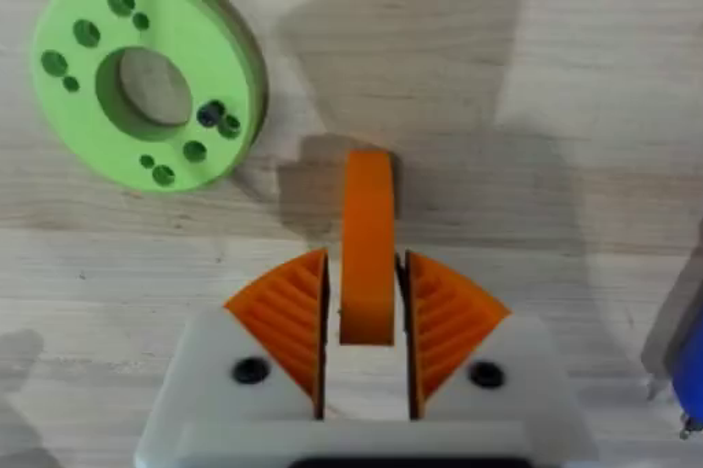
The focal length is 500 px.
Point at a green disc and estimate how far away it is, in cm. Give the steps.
Position in the image: (155, 157)
Edge pixels: (37, 95), (264, 95)
Apparent size = 264 − 37 = 227 px
Physical size ≈ 9.0 cm
Depth = focal length × physical size ÷ apparent size = 500 × 9.0 ÷ 227 = 19.8 cm
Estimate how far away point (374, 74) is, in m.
0.215
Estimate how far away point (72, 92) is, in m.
0.201
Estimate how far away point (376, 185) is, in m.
0.209
